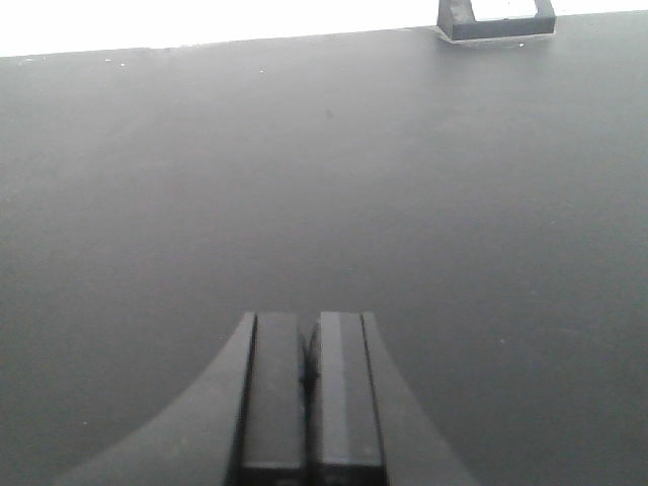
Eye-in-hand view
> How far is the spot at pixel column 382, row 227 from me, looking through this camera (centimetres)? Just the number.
37.0
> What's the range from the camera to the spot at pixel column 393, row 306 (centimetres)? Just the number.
30.5
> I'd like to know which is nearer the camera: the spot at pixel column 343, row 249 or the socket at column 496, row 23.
spot at pixel column 343, row 249
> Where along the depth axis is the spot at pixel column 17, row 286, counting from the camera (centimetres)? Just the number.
36.2
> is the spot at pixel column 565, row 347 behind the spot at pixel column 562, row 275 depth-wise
no
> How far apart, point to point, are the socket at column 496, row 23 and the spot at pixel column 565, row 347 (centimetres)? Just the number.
63.9
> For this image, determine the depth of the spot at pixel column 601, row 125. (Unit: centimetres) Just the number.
50.1
